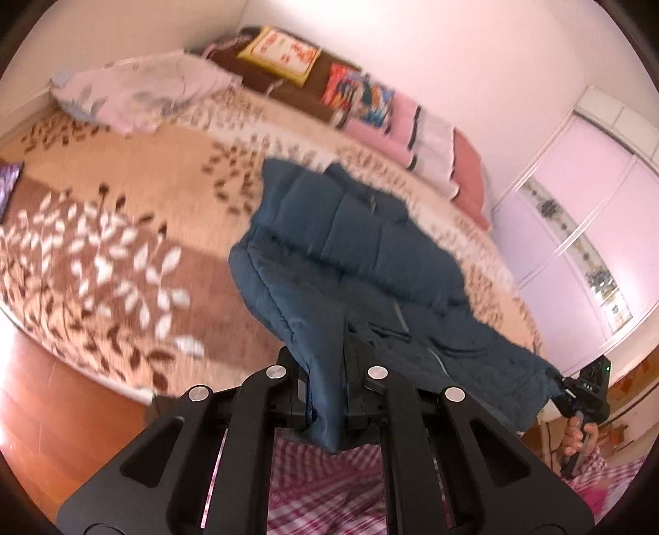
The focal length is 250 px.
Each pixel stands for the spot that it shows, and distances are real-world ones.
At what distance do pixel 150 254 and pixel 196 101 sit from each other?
0.56 metres

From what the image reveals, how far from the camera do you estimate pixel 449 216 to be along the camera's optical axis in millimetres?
1001

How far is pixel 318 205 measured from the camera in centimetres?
37.1

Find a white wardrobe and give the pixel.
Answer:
(585, 231)

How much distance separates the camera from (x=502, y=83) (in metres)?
1.11

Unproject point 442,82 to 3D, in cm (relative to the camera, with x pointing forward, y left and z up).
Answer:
(119.9, -77.0, 119.7)

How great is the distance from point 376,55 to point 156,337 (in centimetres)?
168.5

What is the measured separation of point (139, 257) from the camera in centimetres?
24.2

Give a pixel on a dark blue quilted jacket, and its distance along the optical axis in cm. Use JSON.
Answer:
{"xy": [350, 247], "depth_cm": 37.4}

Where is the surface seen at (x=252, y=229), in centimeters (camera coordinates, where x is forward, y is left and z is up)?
(33.6, 10.0, 4.9)

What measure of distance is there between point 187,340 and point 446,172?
4.655 ft

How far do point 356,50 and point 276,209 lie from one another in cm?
143.9

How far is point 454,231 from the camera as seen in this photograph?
906 mm

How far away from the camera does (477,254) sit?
3.010 ft

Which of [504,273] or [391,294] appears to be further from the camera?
[504,273]

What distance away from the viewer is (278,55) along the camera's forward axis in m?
0.83

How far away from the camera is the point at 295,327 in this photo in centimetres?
10.1

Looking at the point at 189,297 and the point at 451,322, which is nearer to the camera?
the point at 189,297

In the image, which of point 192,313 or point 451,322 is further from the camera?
point 451,322
